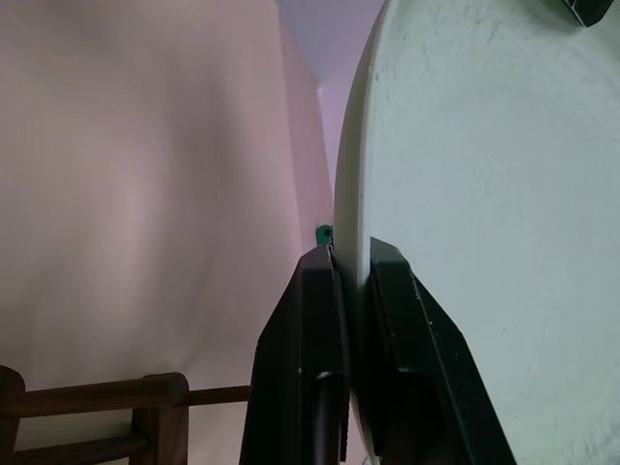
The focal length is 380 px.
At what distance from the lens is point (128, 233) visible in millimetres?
226

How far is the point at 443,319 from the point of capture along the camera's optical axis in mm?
66

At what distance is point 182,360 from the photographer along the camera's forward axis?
0.805 ft

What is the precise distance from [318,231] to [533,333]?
1.429 feet

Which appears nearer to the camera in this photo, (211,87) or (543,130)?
(543,130)

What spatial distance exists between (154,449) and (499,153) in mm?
210

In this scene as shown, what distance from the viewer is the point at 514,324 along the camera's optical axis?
132 millimetres

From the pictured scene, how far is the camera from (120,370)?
0.201 metres

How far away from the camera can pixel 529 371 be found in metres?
0.134

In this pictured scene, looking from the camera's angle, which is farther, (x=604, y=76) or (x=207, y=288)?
(x=207, y=288)

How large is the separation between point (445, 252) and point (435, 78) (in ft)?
0.182

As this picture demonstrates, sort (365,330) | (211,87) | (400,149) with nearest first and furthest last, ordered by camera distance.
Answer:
(365,330), (400,149), (211,87)

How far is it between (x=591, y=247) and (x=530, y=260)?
3.8 cm

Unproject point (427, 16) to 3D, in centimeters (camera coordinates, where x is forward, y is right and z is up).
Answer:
(11.2, 3.5, 6.4)

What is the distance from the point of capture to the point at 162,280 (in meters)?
0.245

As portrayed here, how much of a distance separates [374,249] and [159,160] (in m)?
0.232

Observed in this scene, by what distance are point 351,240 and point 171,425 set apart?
0.184 meters

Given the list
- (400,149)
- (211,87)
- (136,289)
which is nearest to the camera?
(400,149)

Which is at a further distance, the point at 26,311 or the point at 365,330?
the point at 26,311

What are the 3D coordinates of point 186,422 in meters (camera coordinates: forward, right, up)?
(0.213, -0.069, -0.107)

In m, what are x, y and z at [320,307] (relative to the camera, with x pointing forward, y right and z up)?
(0.065, 0.002, -0.013)

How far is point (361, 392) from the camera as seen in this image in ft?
0.227

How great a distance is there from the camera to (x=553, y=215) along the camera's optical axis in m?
0.149
